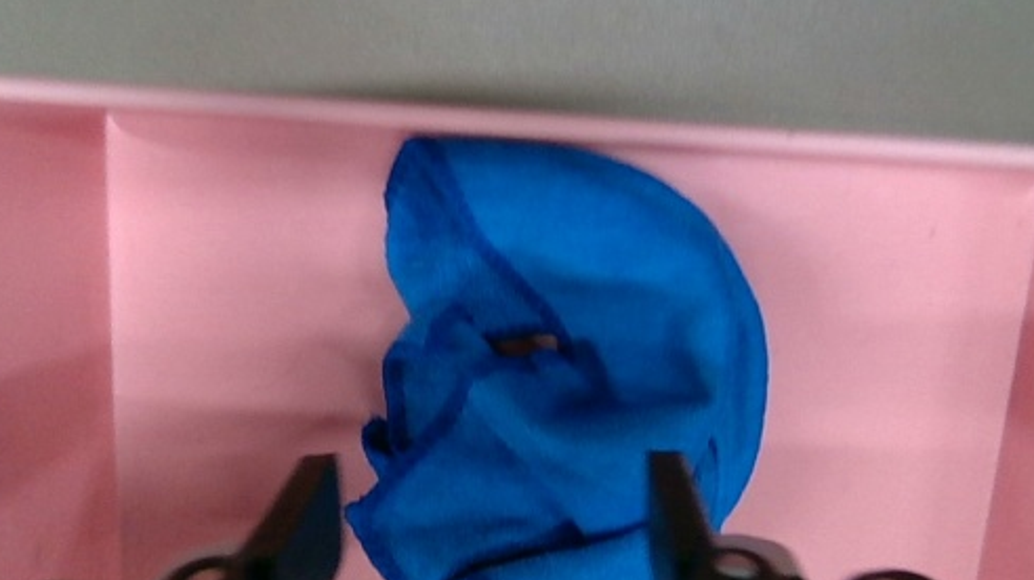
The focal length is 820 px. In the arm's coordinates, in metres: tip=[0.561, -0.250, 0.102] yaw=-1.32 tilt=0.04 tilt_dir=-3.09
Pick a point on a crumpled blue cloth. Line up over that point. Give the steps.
Crumpled blue cloth: pixel (572, 366)
Where the gripper would land: (508, 350)
Error right in the image ≈ 0.018 m
Error up in the image ≈ -0.005 m
Image right, in the arm's axes = (cos(yaw), sin(yaw)) = (cos(-1.32), sin(-1.32)) = (0.248, -0.969)
Image up, in the arm's axes = (-sin(yaw), cos(yaw)) = (0.969, 0.248)
Move = error right * image right + error up * image up = 0.018 * (0.248, -0.969) + (-0.005) * (0.969, 0.248) = (0.000, -0.019) m
Target = tip + move = (0.561, -0.250) + (0.000, -0.019) = (0.561, -0.269) m
Length of the move = sqrt(0.000^2 + (-0.019)^2) = 0.019 m
Already lined up (within 0.02 m)? 0.019 < 0.02, so yes
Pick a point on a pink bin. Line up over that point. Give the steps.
Pink bin: pixel (919, 318)
Where the gripper would land: (508, 350)
Error right in the image ≈ 0.135 m
Error up in the image ≈ -0.002 m
Image right, in the arm's axes = (cos(yaw), sin(yaw)) = (cos(-1.32), sin(-1.32)) = (0.248, -0.969)
Image up, in the arm's axes = (-sin(yaw), cos(yaw)) = (0.969, 0.248)
Move = error right * image right + error up * image up = 0.135 * (0.248, -0.969) + (-0.002) * (0.969, 0.248) = (0.032, -0.131) m
Target = tip + move = (0.561, -0.250) + (0.032, -0.131) = (0.593, -0.381) m
Length of the move = sqrt(0.032^2 + (-0.131)^2) = 0.135 m
Already lined up (within 0.02 m)? 0.135 >= 0.02, so no
